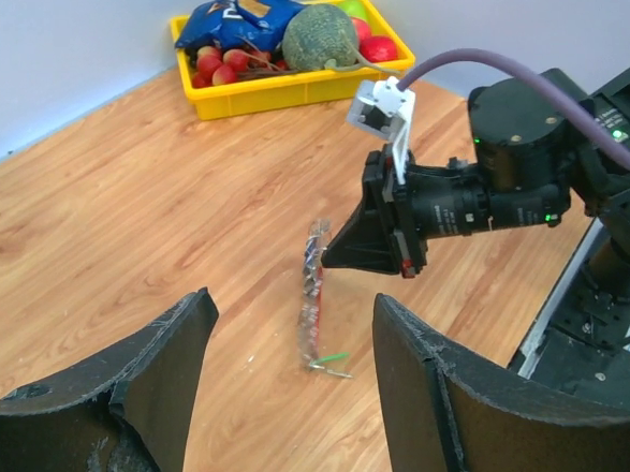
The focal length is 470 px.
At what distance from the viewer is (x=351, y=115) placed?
13.76 inches

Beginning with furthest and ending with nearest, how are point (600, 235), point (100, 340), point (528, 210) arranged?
1. point (600, 235)
2. point (100, 340)
3. point (528, 210)

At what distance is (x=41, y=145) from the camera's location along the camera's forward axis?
68.6 centimetres

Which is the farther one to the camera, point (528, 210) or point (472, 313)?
point (472, 313)

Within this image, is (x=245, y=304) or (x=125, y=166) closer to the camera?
(x=245, y=304)

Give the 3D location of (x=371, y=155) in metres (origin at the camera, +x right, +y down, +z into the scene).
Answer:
(0.046, -0.067, 0.389)

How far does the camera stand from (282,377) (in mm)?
472

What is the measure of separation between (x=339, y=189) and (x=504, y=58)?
359 millimetres

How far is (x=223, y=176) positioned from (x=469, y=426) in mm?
619

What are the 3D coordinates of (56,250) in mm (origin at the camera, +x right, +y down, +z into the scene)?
(-323, 18, 560)

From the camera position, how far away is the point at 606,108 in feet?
1.102

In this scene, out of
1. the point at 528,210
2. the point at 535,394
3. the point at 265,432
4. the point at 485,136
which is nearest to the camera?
the point at 535,394

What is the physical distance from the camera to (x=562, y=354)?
1.648 feet

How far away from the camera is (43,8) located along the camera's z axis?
63.2 cm

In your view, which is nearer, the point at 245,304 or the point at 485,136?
the point at 485,136

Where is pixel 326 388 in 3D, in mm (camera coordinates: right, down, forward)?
(11, 155, 467)

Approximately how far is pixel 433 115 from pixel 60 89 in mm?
594

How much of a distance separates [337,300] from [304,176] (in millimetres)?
211

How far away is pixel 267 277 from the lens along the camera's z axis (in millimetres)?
550

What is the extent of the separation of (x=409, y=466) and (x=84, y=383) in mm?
70

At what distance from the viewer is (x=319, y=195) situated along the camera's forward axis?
25.21 inches

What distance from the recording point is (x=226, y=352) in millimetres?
487

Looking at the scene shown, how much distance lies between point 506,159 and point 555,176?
1.86 inches
